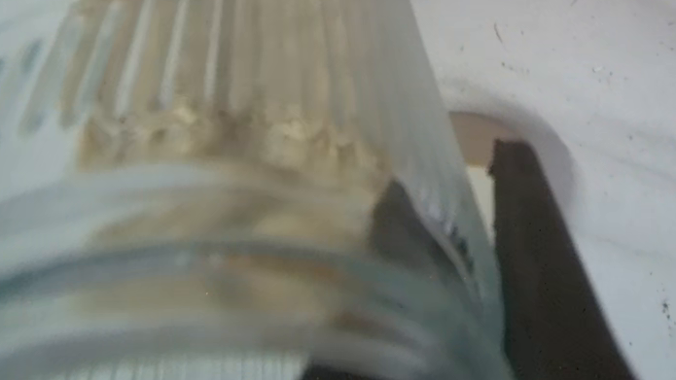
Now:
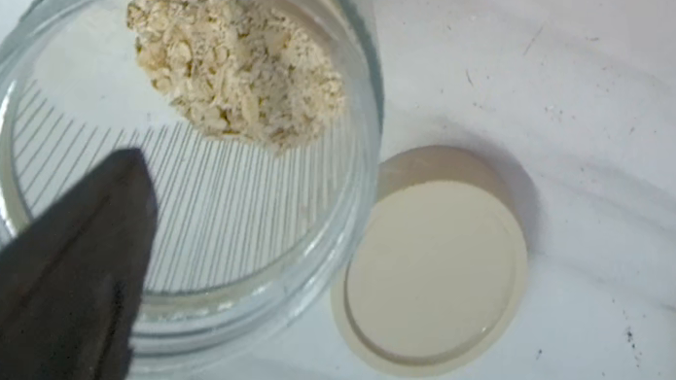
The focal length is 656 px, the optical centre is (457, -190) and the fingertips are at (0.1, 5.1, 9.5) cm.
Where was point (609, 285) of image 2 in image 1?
[647, 257]
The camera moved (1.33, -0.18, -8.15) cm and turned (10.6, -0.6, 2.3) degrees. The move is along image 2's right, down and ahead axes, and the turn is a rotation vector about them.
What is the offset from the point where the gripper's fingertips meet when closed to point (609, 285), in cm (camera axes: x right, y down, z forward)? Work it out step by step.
Same point in image 1: (647, 257)
Lens distortion: small
Without the rotation = (647, 257) rotated by (-10.6, 0.6, -2.3) degrees = (710, 455)
Shift in y = 455 - 285 = 170 px
Pixels from centre = 455 - (-190) = 645 px
Depth = (focal length * move down - pixels from centre * move ahead) / shift = (656 * (-0.18) - 645 * (-8.15)) / 170 = (-118.08 - (-5256.75)) / 170 = 5138.67 / 170 = 30.2 cm
Right of the camera: about 7.0 cm
Down from the camera: about 20.5 cm
From the fingertips = (right, down, depth) - fingertips = (7.0, 20.5, 30.2) - (0.1, 5.1, 9.5) = (6.9, 15.4, 20.7) cm
Between the fingers? no
